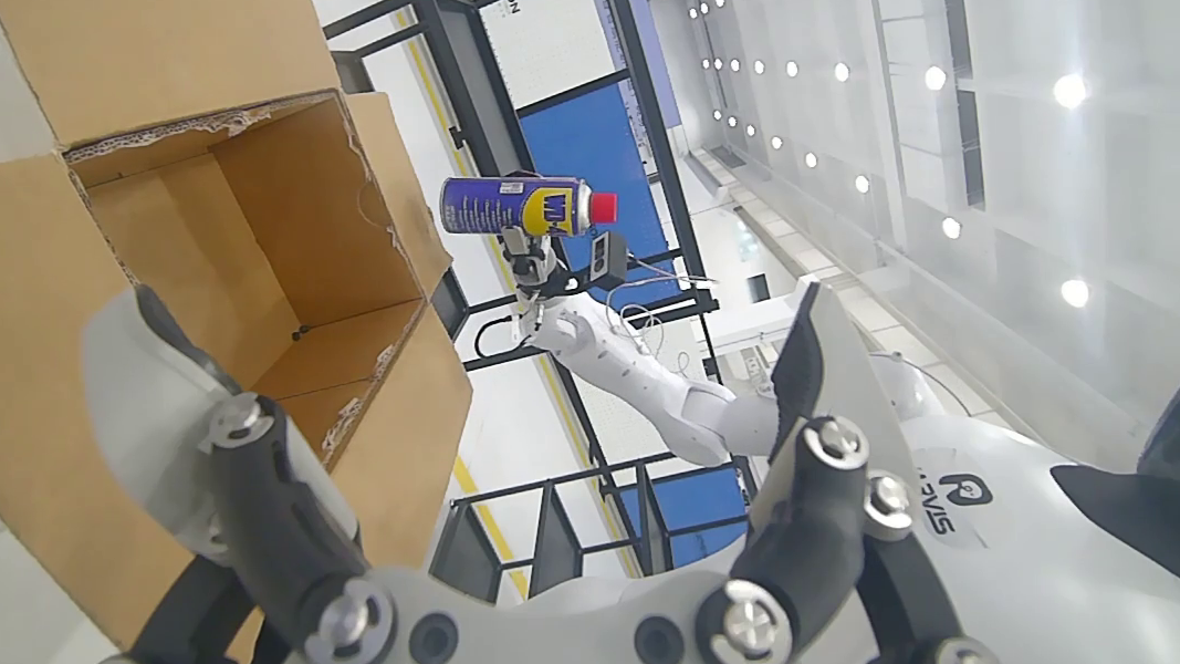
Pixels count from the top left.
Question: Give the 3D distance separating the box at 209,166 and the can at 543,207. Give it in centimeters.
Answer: 33.9 cm

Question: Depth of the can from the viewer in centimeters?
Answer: 58.0 cm

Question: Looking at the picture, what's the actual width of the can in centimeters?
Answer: 6.1 cm

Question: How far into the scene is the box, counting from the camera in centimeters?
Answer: 51.6 cm

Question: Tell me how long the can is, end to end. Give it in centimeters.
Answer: 19.8 cm

